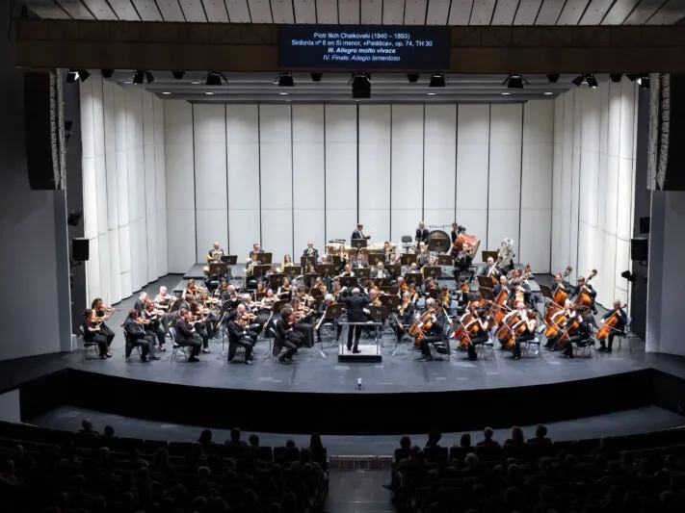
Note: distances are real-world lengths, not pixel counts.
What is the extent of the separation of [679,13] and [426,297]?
288 inches

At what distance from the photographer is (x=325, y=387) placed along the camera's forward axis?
16.4m

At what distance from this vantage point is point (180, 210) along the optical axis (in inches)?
1111

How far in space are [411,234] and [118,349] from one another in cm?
1151

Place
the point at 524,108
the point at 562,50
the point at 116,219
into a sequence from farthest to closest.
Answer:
the point at 524,108
the point at 116,219
the point at 562,50

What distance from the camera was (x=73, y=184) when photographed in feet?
65.1

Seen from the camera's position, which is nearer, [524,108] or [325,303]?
[325,303]

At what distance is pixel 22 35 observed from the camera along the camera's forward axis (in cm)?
1609

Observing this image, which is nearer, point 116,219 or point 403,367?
point 403,367

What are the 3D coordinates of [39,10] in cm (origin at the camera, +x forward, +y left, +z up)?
(1718, 517, 421)

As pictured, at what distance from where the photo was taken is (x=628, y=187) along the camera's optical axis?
2087 cm

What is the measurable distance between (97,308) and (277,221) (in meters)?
10.7

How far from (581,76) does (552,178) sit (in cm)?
743

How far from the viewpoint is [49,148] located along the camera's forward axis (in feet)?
56.5

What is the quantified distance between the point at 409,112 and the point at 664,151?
1176cm

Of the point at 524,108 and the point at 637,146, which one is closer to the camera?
the point at 637,146

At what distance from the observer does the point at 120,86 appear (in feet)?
77.2

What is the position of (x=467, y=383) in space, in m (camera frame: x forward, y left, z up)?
(16.51, -2.06, -2.10)

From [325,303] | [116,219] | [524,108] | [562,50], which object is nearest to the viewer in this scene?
[562,50]

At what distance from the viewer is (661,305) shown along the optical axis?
18405mm

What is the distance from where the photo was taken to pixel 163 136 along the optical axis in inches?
1095

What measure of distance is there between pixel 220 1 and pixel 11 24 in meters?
3.49

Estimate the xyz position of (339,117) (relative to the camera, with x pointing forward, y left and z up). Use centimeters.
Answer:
(2802, 8, 388)
